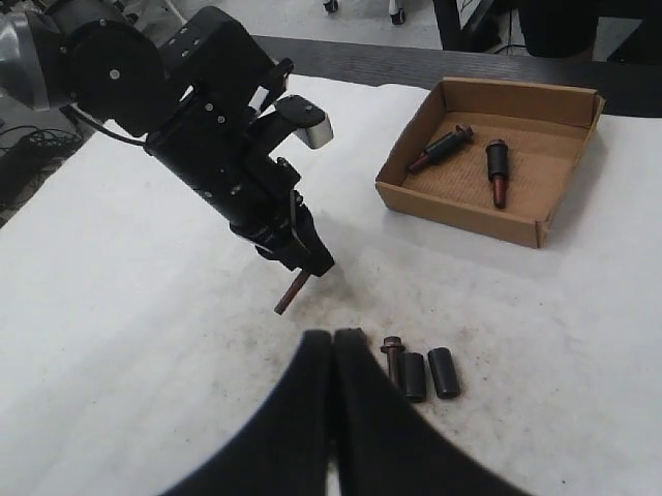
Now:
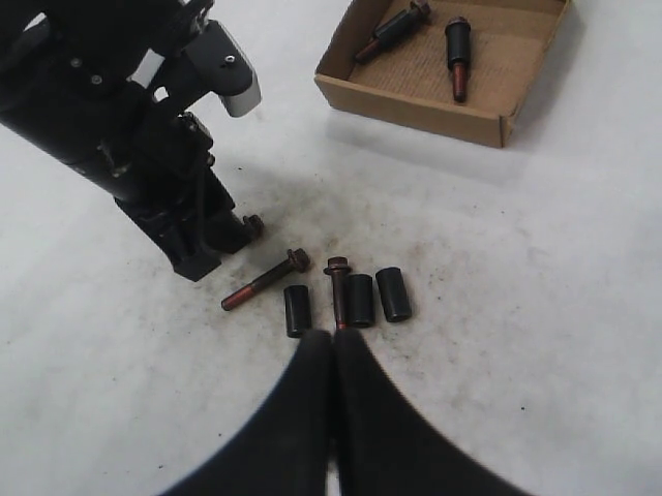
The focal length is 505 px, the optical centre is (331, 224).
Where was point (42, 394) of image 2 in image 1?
[121, 451]
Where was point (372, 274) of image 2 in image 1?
[424, 353]
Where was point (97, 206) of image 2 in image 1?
[181, 285]
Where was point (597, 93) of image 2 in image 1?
[621, 205]
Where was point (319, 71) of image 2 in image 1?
[378, 179]
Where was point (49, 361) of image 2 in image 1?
[129, 421]
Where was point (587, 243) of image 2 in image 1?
[617, 334]
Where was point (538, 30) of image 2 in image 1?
[567, 151]
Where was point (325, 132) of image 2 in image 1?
[381, 229]
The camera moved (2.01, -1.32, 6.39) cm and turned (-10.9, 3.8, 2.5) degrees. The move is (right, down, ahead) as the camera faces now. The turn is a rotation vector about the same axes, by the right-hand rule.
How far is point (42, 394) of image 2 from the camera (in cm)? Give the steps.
In image 1: (121, 451)
Lens distortion: small
With the camera's turn undone = (121, 451) rotated by (10.9, -3.8, -2.5) degrees = (104, 357)
Disparity in x = 104 - 42 = 62 px
Pixels from centre = 104 - 331 = -227 px
Depth = (focal length · move right - pixels from centre · move ahead) / disparity = (505 · 2.01 - (-227) · 6.39) / 62 = (1015.05 - (-1450.53)) / 62 = 2465.58 / 62 = 39.8 cm
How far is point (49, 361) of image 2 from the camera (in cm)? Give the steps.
In image 1: (129, 421)
Lens distortion: small
With the camera's turn undone = (129, 421) rotated by (10.9, -3.8, -2.5) degrees = (108, 330)
Disparity in x = 108 - 49 = 59 px
Pixels from centre = 108 - 331 = -223 px
Depth = (focal length · move right - pixels from centre · move ahead) / disparity = (505 · 2.01 - (-223) · 6.39) / 59 = (1015.05 - (-1424.97)) / 59 = 2440.02 / 59 = 41.4 cm
